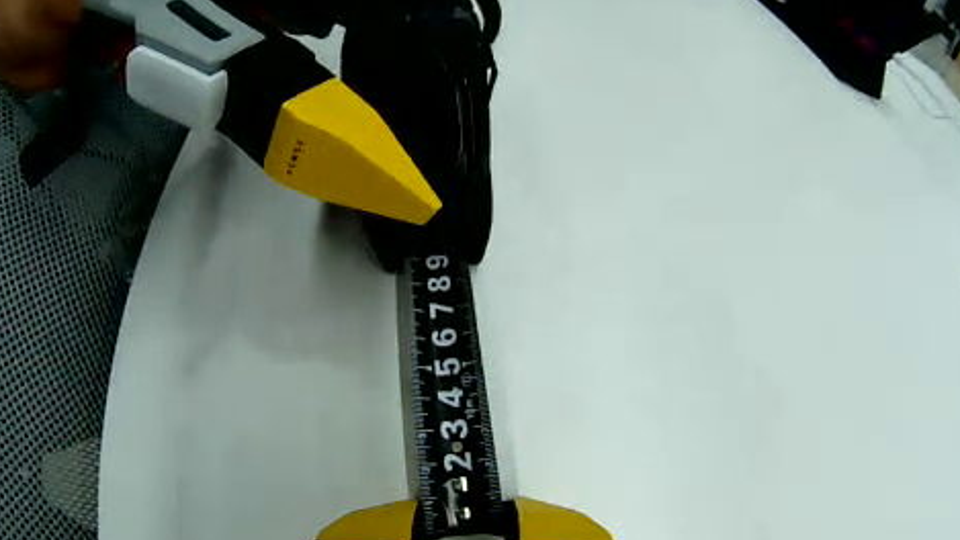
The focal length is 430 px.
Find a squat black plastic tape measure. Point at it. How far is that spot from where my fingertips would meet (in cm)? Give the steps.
Where the fingertips would meet: pixel (477, 482), depth ≈ 12.5 cm
Squat black plastic tape measure: pixel (457, 489), depth ≈ 10.7 cm
Ahead = object depth - fingertip depth = 10.7 - 12.5 = -1.8 cm
Right of the fingertips ≈ -0.6 cm
Down from the fingertips ≈ -0.7 cm
Straight-line distance = √(ahead² + right² + down²) = √((-1.8)² + (-0.6)² + (-0.7)²) = 2.0 cm
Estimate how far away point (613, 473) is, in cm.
13.1
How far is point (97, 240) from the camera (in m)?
0.176
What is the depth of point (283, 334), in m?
0.158
